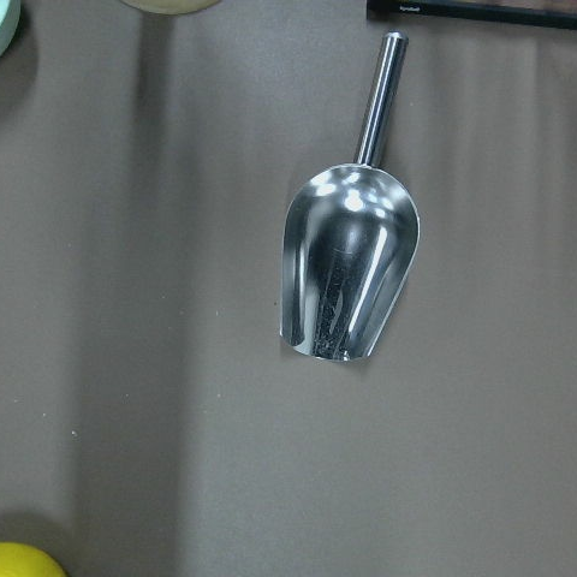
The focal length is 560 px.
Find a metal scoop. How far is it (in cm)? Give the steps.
Pixel: (350, 241)
Edge pixels: (326, 359), (391, 32)
Size in pixels = √((391 - 326)² + (359 - 32)²) = 333 px
Physical size ≈ 24.1 cm
Distance = focal length × physical size / size in pixels = 560 × 24.1 / 333 = 40.5 cm
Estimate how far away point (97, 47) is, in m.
0.438
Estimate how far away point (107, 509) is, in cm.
42.8
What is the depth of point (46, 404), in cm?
42.8
